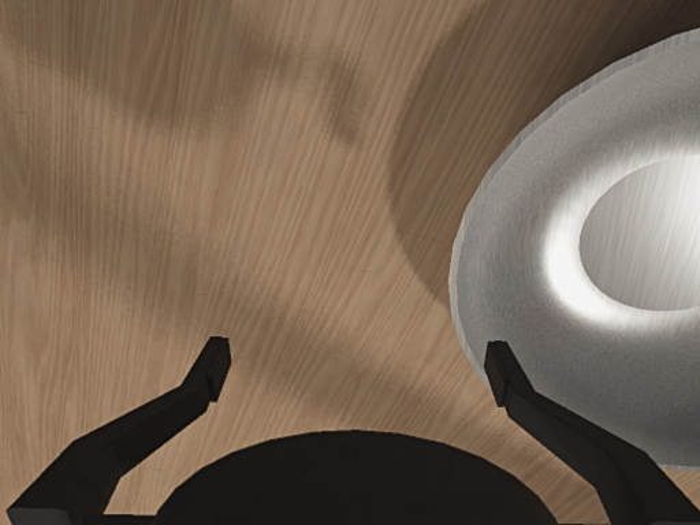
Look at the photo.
From the viewpoint of this photo, the bowl seen at x=598, y=252 is 8.8 in away.
In camera coordinates, point x=116, y=280 has a depth of 12.4 in.
The image puts point x=205, y=33 at a depth of 8.7 in.
The actual distance between point x=119, y=183 and the bowl seen at x=598, y=252 is close to 9.8 in.
From where the picture was taken, point x=52, y=233 is about 12.1 in away.
